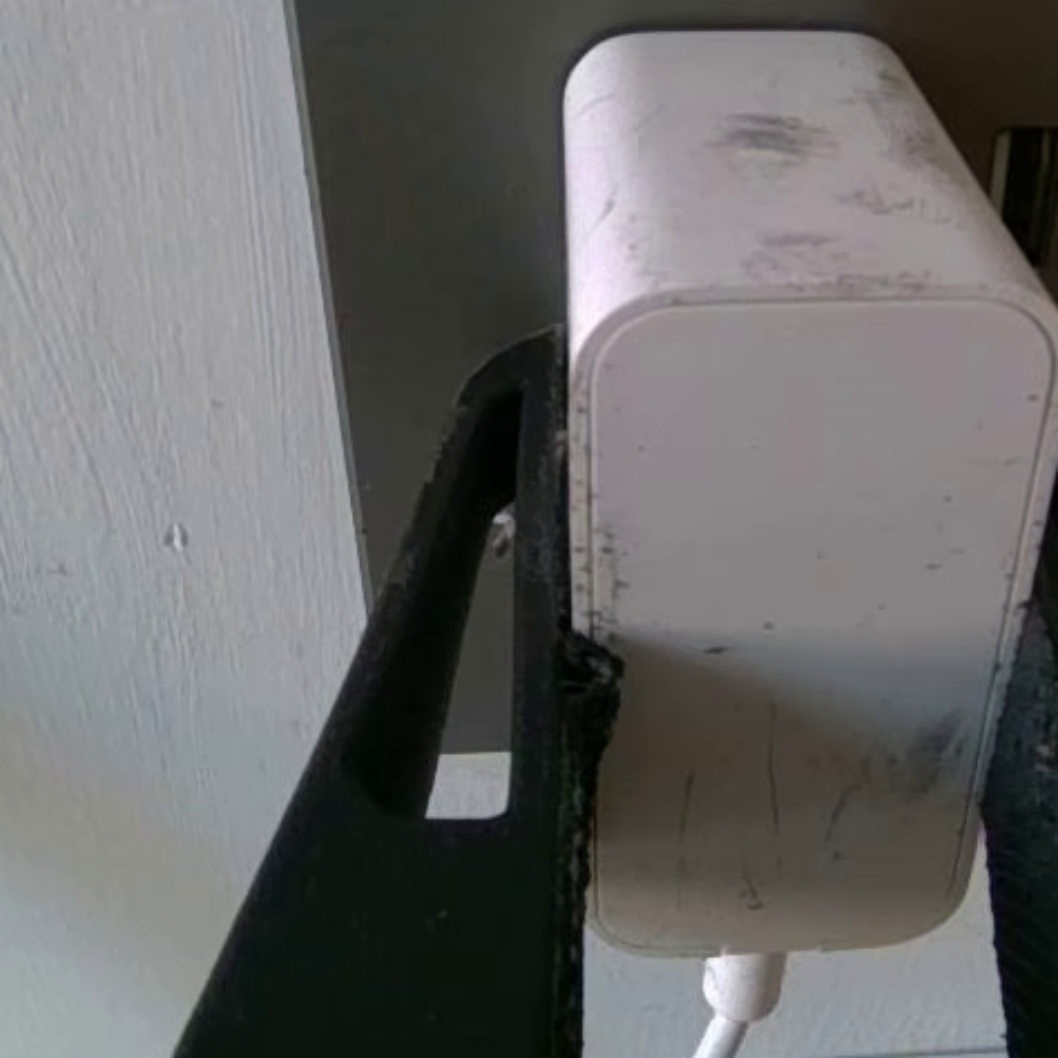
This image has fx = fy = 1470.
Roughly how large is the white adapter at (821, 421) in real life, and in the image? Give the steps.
Actual size: about 7.4 cm
Edges: (818, 33), (826, 948)
Size in the image = sqrt((826 - 818)^2 + (948 - 33)^2) = 915 px
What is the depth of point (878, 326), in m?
0.09
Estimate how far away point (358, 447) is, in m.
0.14
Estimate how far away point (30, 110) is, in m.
0.13
